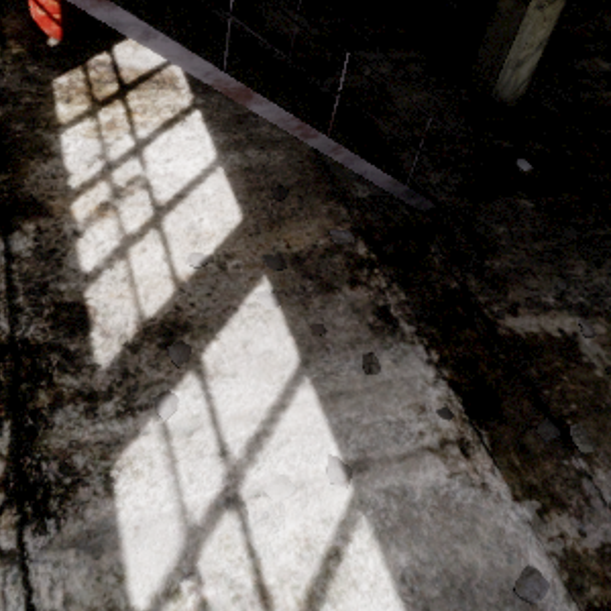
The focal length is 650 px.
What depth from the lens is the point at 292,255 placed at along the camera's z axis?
5146 mm

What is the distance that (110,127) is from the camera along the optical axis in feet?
19.0

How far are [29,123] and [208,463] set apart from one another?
3.57 m

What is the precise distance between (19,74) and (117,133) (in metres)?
1.32

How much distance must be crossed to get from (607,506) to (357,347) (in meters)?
1.81

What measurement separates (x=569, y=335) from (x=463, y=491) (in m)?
1.72

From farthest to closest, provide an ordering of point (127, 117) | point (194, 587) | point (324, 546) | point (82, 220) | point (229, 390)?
point (127, 117)
point (82, 220)
point (229, 390)
point (324, 546)
point (194, 587)

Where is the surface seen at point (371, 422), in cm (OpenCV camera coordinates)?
(42, 71, 432)

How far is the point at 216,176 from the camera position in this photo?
18.4ft

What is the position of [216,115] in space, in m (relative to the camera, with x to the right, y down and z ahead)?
(-0.88, -1.90, 6.20)

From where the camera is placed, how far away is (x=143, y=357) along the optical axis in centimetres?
432

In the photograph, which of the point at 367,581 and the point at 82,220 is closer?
the point at 367,581

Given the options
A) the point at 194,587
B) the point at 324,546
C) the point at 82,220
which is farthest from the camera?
the point at 82,220

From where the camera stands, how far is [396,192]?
5.50m

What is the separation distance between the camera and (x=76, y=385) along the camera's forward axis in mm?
4104

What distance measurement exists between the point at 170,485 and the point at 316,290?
1794mm

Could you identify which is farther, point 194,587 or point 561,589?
point 561,589

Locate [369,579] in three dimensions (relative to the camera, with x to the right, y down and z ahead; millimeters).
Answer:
(334, 1403, 3721)

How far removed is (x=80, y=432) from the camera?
155 inches

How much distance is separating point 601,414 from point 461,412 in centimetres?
104

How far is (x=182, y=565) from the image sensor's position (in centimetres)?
359

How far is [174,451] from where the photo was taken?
3962 millimetres

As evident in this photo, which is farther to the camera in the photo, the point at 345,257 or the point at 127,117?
the point at 127,117
